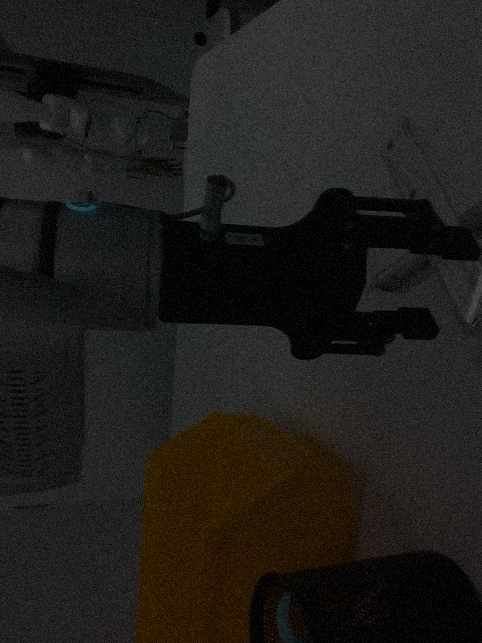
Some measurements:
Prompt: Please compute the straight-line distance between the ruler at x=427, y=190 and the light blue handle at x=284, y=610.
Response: about 10.0 inches

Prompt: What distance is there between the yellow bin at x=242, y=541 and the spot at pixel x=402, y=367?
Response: about 6.0 inches

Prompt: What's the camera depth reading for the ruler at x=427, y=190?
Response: about 14.4 inches

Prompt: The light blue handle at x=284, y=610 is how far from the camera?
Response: about 13.5 inches

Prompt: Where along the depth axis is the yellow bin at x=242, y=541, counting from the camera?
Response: about 15.7 inches

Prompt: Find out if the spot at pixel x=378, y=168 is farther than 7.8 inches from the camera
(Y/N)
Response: Y

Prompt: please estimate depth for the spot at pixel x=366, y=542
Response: about 16.8 inches

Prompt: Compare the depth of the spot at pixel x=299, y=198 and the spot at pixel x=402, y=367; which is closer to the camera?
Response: the spot at pixel x=402, y=367

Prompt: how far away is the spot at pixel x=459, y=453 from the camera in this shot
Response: about 13.6 inches

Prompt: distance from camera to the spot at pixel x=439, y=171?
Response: about 14.3 inches

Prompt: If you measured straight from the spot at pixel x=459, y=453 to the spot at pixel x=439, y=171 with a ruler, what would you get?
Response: about 6.4 inches

